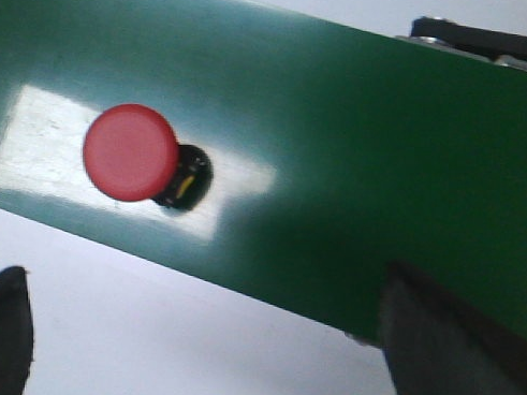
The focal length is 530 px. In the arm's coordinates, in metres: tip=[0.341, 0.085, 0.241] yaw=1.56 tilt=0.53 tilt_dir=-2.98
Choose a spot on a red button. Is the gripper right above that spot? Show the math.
Red button: at (130, 143)
Spot straight below the gripper: (247, 270)
Offset right in the picture ~ -0.023 m
Offset up in the picture ~ 0.041 m
Picture right, in the arm's axes = (cos(yaw), sin(yaw)) = (cos(1.56), sin(1.56)) = (0.011, 1.000)
Picture up, in the arm's axes = (-sin(yaw), cos(yaw)) = (-1.000, 0.011)
Move = offset right * picture right + offset up * picture up = -0.023 * (0.011, 1.000) + 0.041 * (-1.000, 0.011) = (-0.041, -0.023) m
Target = tip + move = (0.341, 0.085) + (-0.041, -0.023) = (0.300, 0.062) m
Distance to move = sqrt((-0.041)**2 + (-0.023)**2) = 0.047 m
Lined up (within 0.02 m)? 0.047 >= 0.02, so no
